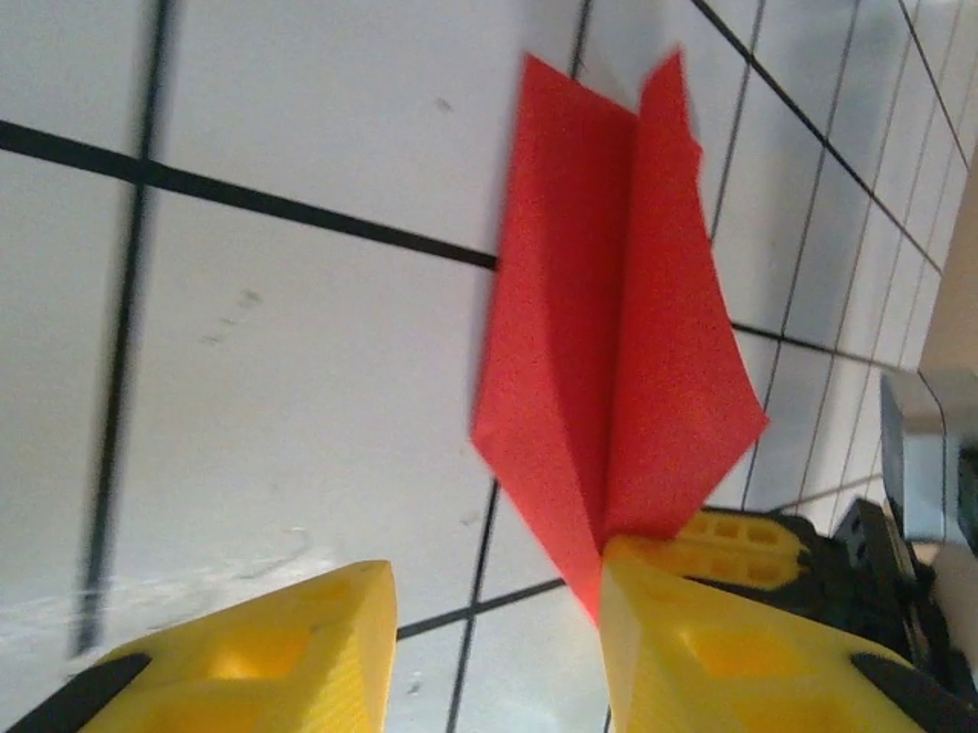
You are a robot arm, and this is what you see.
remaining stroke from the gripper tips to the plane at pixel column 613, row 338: 11.2 cm
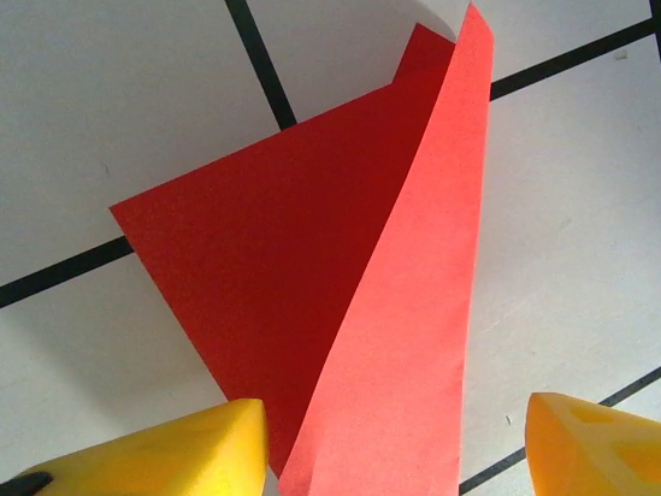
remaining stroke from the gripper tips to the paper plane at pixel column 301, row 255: 2.4 cm
